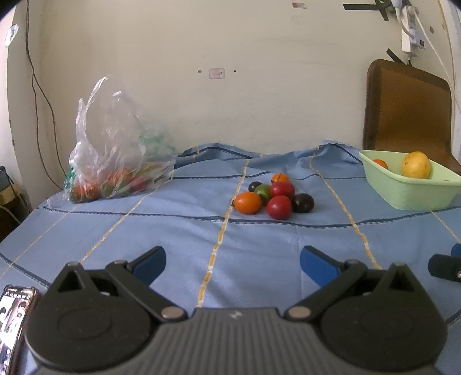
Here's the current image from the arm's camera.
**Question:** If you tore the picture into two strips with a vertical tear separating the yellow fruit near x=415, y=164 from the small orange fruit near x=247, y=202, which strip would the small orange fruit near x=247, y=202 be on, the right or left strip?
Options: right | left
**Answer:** left

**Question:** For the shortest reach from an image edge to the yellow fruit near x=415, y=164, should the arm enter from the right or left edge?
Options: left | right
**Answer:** right

